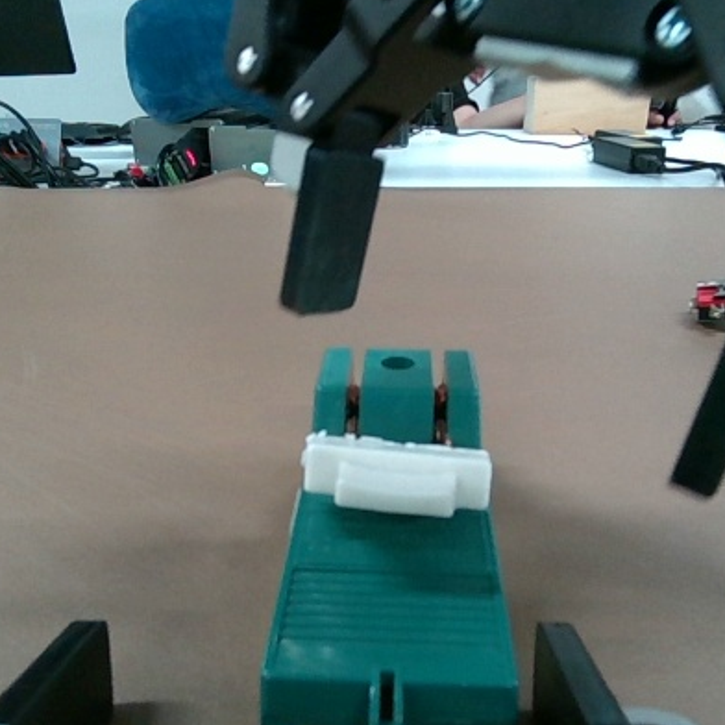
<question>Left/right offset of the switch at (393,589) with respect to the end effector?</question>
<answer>Right: 1.5 centimeters.</answer>
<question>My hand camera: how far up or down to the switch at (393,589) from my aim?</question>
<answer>Up: 2.7 centimeters.</answer>
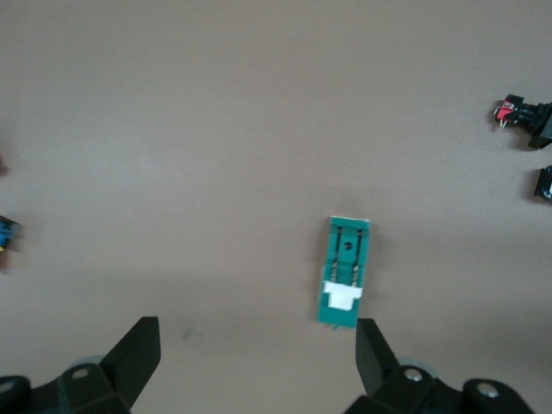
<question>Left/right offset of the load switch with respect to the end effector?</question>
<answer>Right: 8.1 centimeters.</answer>
